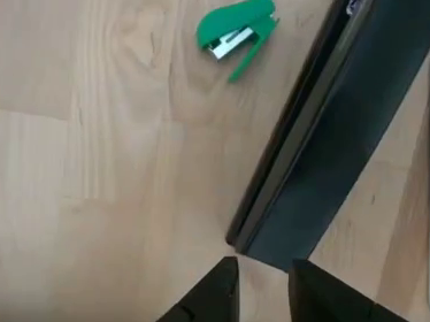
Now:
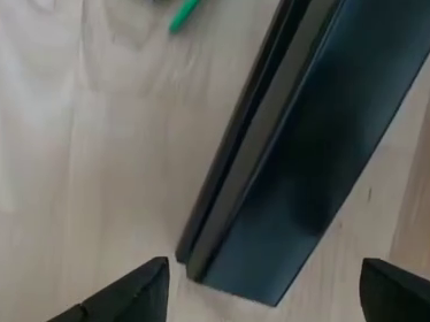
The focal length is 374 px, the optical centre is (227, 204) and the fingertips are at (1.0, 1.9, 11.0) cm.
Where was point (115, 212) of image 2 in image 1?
[185, 205]
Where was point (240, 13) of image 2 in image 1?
[278, 68]
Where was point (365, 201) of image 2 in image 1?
[369, 204]
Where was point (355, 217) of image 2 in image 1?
[361, 216]
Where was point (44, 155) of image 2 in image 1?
[139, 165]
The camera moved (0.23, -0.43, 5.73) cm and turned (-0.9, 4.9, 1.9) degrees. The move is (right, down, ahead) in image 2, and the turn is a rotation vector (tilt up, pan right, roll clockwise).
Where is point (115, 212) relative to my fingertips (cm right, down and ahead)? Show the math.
Match in image 1: (185, 205)
Lens distortion: small
With the camera's turn undone = (185, 205) rotated by (0.9, -4.9, -1.9) degrees = (152, 201)
Shift in x = 152 − 115 = 37 px
Pixels from centre = 152 − 227 = -75 px
Depth = (focal length × move right − pixels from centre × move ahead) ÷ shift = (374 × 0.23 − (-75) × 5.73) ÷ 37 = (86.02 − (-429.75)) ÷ 37 = 515.77 ÷ 37 = 13.9 cm
Right of the camera = (x − centre x) × depth ÷ focal length = (115 − 227) × 13.9 ÷ 374 = -4.2 cm
Down from the camera = (y − centre y) × depth ÷ focal length = (212 − 204) × 13.9 ÷ 374 = 0.3 cm
From the fingertips = (right, down, depth) − fingertips = (-4.2, 0.3, 13.9) − (1.0, 1.9, 11.0) = (-5.2, -1.6, 2.9) cm
Between the fingers? no
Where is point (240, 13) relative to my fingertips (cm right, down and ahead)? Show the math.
Match in image 1: (278, 68)
Lens distortion: small
With the camera's turn undone = (278, 68) rotated by (0.9, -4.9, -1.9) degrees = (241, 61)
Shift in y = 61 − 13 = 48 px
Pixels from centre = 61 − 204 = -143 px
Depth = (focal length × move down − pixels from centre × move ahead) ÷ shift = (374 × (-0.43) − (-143) × 5.73) ÷ 48 = (-160.82 − (-819.39)) ÷ 48 = 658.57 ÷ 48 = 13.7 cm
Right of the camera = (x − centre x) × depth ÷ focal length = (240 − 227) × 13.7 ÷ 374 = 0.5 cm
Down from the camera = (y − centre y) × depth ÷ focal length = (13 − 204) × 13.7 ÷ 374 = -7.0 cm
From the fingertips = (right, down, depth) − fingertips = (0.5, -7.0, 13.7) − (1.0, 1.9, 11.0) = (-0.5, -8.9, 2.7) cm
Between the fingers? no
